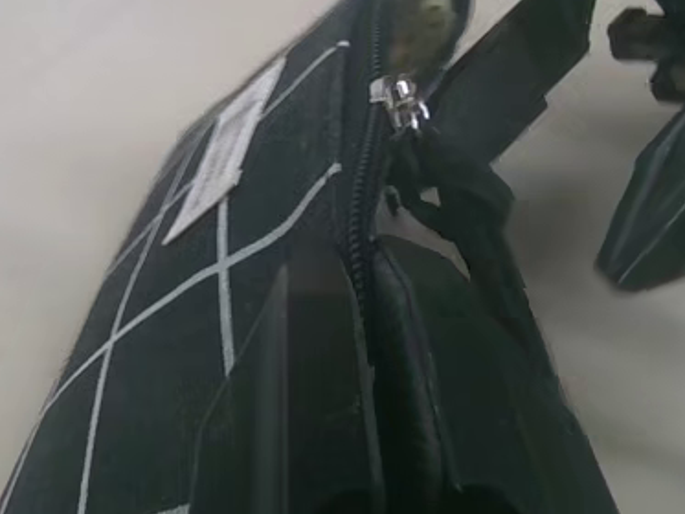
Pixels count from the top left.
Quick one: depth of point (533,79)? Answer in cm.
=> I'd estimate 18.8 centimeters.
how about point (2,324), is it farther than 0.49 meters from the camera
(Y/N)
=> N.
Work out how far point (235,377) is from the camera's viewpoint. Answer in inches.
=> That's 2.8 inches.
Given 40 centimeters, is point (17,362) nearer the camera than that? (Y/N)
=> Y.
